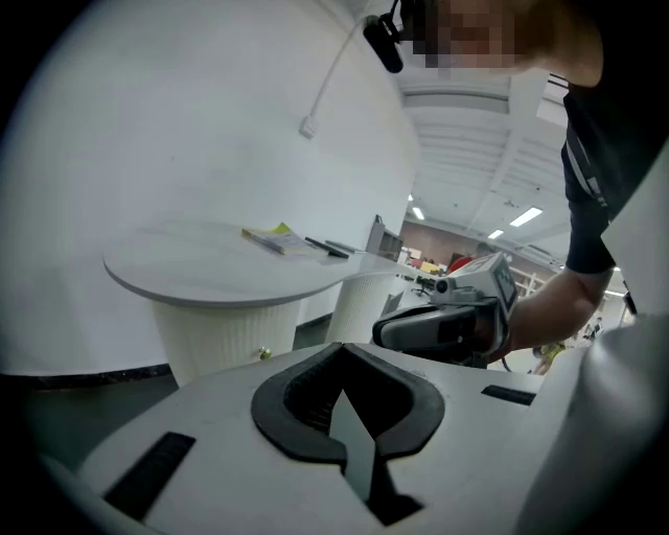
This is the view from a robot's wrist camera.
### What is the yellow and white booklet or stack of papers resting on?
The white tabletop with rounded ends

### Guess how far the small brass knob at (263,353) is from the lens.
271 millimetres.

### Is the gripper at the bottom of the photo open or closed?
The black jaws look closed, with their tips meeting at the far end.

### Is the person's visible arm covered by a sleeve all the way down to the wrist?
No, the forearm is bare.

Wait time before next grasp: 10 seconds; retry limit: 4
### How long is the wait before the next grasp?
10 seconds

